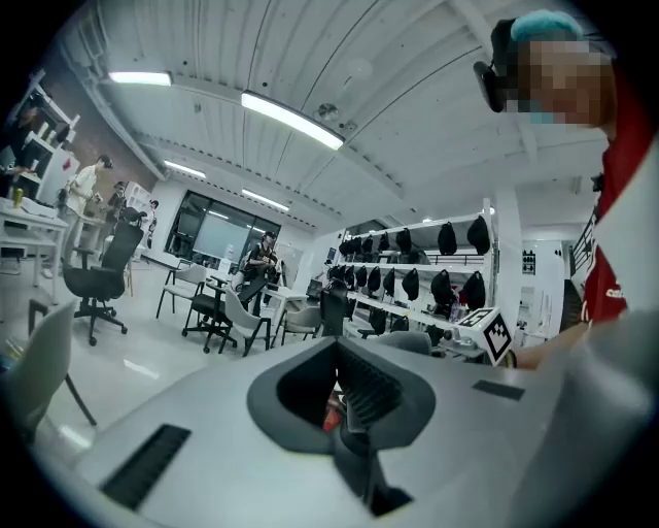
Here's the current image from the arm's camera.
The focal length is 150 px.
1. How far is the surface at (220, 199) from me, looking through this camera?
Roughly 3.86 m
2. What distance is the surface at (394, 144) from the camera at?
Roughly 1.61 m
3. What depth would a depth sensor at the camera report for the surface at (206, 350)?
Roughly 1.21 m
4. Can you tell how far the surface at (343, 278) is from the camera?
Roughly 2.17 m
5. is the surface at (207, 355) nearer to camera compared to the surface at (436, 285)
Nope
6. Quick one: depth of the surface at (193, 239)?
Roughly 3.60 m
